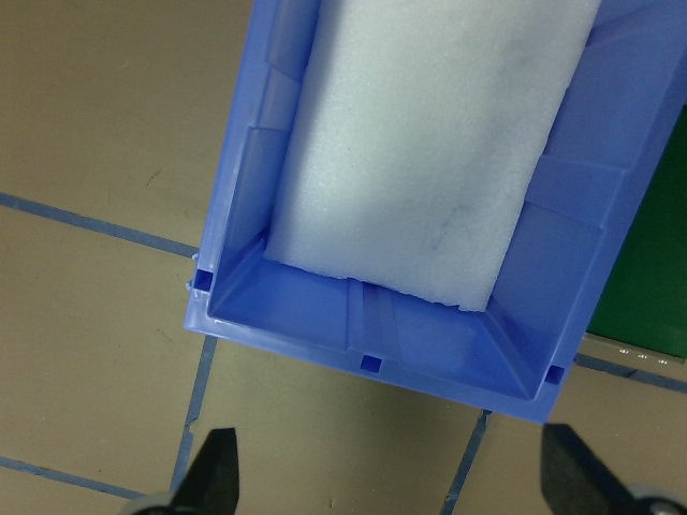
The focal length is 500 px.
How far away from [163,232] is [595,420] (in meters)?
0.380

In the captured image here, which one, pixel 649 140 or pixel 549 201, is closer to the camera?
pixel 649 140

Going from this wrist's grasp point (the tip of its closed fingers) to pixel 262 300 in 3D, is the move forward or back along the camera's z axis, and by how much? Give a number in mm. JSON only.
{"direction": "forward", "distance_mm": 127}

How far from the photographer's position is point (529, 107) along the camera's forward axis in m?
0.323

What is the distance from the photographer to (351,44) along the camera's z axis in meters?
0.315

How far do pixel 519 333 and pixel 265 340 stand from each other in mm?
151

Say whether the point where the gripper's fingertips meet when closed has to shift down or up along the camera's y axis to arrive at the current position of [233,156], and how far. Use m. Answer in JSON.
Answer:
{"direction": "up", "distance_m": 0.105}

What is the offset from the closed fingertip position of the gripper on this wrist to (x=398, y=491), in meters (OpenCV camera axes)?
(0.033, 0.145, 0.272)

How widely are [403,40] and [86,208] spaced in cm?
25.9

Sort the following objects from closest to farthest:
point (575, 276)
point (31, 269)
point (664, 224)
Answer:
point (575, 276), point (664, 224), point (31, 269)

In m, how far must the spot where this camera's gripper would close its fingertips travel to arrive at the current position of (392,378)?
0.097

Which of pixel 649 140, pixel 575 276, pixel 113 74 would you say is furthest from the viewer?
pixel 113 74

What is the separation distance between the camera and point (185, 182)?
0.368 meters

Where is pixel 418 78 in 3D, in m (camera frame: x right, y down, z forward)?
(0.046, -0.116, 0.319)

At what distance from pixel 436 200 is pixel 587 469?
0.237m

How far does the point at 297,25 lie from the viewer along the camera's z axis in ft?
0.872

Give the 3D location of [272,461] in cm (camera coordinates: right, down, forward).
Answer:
(-6.4, 17.3, 42.6)

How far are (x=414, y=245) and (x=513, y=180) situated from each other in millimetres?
78

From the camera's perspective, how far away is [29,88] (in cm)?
35.3

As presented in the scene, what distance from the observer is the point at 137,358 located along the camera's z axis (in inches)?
15.89

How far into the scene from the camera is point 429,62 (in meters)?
0.316

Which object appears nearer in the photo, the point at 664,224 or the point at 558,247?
the point at 558,247

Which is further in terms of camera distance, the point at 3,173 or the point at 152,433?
the point at 152,433

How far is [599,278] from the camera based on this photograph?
24.2 cm

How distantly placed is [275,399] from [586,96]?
315 millimetres

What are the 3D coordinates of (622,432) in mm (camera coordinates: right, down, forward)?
(231, 146, 416)

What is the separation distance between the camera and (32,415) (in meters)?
0.418
